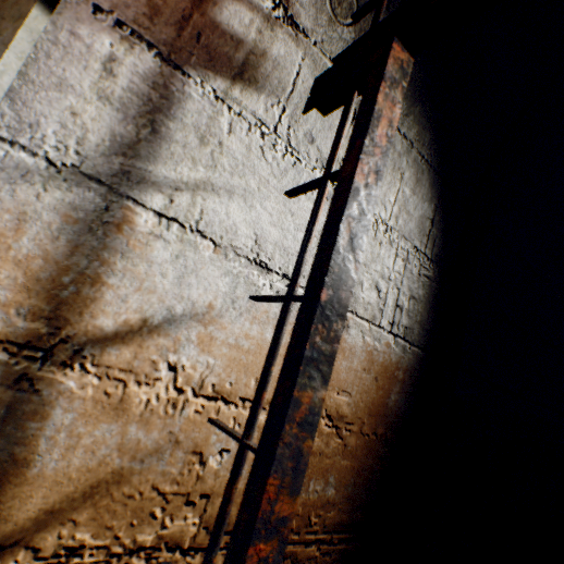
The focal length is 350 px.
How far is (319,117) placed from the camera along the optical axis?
3.39 ft

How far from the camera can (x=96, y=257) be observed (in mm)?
691

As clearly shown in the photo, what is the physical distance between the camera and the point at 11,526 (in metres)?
0.60

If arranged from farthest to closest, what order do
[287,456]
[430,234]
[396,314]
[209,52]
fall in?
[430,234] → [396,314] → [209,52] → [287,456]

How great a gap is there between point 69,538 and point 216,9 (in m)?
1.17

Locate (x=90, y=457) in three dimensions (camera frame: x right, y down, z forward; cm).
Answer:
(-36, 34, 67)

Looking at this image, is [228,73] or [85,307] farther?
[228,73]

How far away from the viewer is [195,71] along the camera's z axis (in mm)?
823

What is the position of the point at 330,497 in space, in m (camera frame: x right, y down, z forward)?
(0.15, 0.64, 1.02)

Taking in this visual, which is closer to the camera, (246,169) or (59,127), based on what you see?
(59,127)

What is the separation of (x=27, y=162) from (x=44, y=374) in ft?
1.23

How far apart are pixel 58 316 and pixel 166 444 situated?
13.5 inches

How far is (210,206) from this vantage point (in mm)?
832

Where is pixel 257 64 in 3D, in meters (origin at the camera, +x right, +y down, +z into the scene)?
(-0.06, -0.56, 0.92)

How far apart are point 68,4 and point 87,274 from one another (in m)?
0.52

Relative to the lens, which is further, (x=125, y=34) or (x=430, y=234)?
(x=430, y=234)

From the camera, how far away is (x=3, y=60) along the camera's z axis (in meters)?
0.62

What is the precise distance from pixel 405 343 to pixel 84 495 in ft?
3.37

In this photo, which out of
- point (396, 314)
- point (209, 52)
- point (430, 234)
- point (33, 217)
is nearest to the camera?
point (33, 217)

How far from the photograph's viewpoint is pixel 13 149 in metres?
0.63

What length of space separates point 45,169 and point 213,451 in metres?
0.68

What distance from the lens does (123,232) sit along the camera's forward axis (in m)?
0.72

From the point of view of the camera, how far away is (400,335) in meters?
1.23
